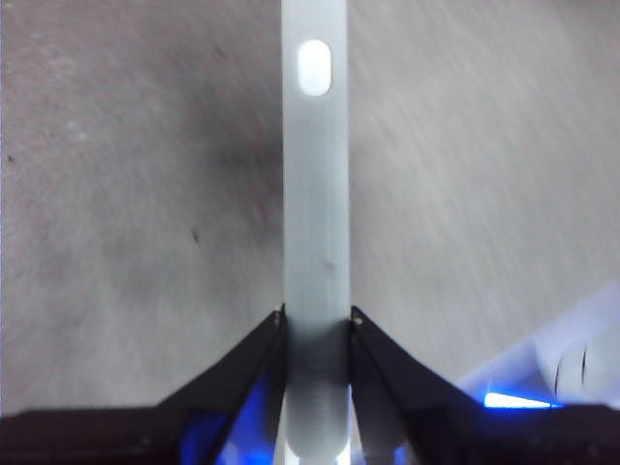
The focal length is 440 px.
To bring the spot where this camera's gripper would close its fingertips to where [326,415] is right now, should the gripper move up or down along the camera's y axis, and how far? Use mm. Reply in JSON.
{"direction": "down", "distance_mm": 20}

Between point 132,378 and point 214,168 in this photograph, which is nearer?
point 132,378

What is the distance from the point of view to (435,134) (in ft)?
0.930

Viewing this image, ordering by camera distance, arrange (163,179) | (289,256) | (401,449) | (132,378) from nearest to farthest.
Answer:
(401,449) < (289,256) < (132,378) < (163,179)

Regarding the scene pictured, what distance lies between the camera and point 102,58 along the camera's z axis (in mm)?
285

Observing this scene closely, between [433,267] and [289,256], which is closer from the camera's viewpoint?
[289,256]

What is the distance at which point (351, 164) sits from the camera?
278 mm

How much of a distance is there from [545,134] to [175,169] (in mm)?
237

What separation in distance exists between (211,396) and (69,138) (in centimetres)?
25.1

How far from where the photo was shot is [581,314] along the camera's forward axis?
266 millimetres

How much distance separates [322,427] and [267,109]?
0.706 ft

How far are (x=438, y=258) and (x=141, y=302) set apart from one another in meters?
0.178

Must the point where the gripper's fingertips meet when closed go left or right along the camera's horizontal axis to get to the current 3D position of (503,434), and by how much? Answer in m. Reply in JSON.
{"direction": "right", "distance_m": 0.022}

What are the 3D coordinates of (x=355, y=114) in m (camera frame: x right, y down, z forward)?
(0.024, -0.076, 0.284)

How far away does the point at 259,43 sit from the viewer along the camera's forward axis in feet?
0.952

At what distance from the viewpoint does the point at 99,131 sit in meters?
0.276

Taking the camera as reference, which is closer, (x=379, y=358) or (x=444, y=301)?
(x=379, y=358)

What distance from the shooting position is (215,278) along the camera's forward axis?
0.856 ft

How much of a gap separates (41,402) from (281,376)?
0.645ft

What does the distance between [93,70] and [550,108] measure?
0.297 meters

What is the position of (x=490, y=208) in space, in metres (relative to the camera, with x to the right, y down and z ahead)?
(0.108, -0.015, 0.276)

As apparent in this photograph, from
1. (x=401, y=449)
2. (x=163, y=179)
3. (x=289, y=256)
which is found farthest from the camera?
(x=163, y=179)

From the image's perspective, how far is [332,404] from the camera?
0.113m

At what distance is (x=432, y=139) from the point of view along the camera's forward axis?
283mm

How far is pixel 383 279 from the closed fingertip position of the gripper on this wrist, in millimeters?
138

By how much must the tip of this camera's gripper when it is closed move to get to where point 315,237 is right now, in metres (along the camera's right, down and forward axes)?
(0.000, -0.026, -0.019)

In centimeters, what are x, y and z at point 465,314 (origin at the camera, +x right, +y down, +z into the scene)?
(8.8, 4.9, 26.3)
